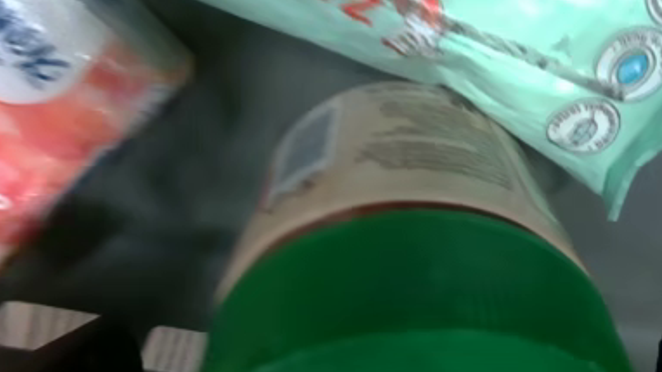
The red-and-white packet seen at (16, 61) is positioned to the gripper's left.
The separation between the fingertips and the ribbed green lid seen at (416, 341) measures 4.4 centimeters.
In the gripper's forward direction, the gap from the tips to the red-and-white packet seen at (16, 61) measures 3.0 centimeters.
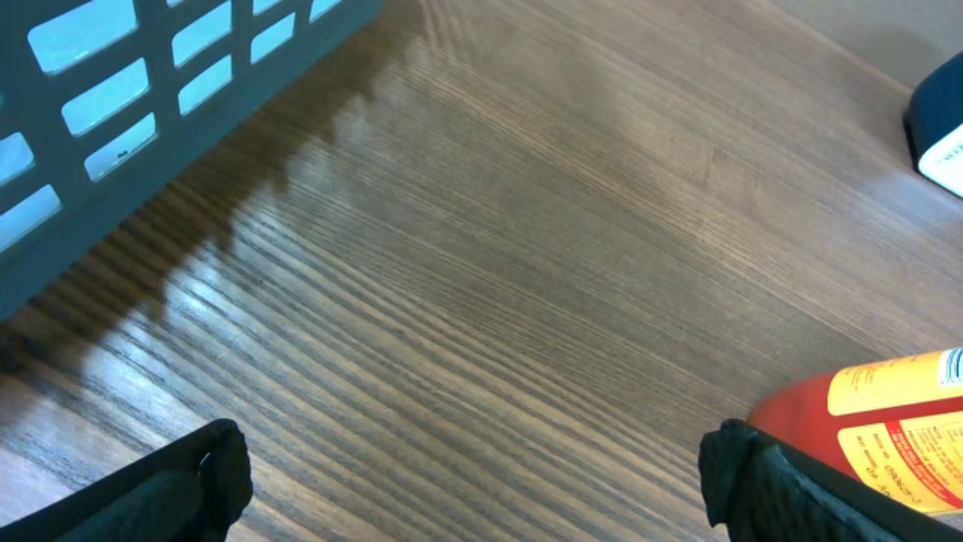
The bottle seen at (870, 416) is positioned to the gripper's right.
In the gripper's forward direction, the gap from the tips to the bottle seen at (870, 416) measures 7.0 centimeters.
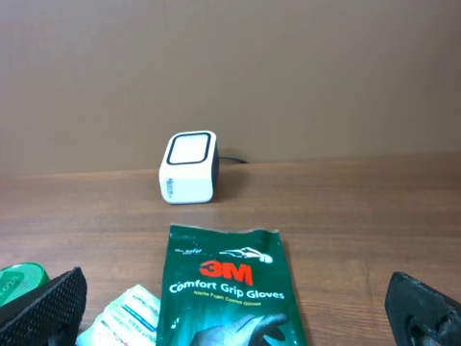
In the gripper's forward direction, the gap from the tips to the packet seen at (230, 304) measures 13.4 centimeters.
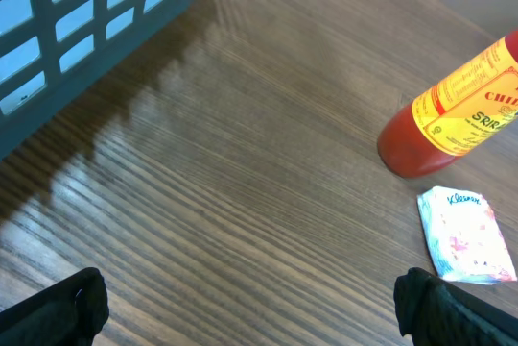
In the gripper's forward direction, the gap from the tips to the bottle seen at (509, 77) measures 12.8 centimeters.
